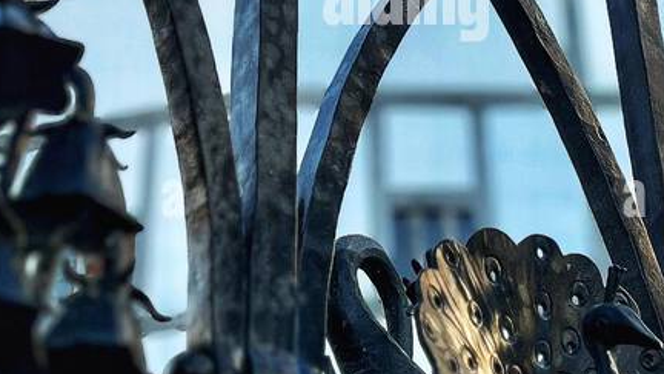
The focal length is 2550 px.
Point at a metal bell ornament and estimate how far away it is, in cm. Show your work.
Position in the image: (77, 180)
Edges: (73, 248), (82, 73)
Size in the image = sqrt((82 - 73)**2 + (248 - 73)**2) = 175 px
True size ~ 4.7 cm
Depth = focal length * true size / size in the image = 2550 * 4.7 / 175 = 68.5 cm
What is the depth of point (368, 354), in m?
0.802
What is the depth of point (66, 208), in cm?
67.8
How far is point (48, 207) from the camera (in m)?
0.678
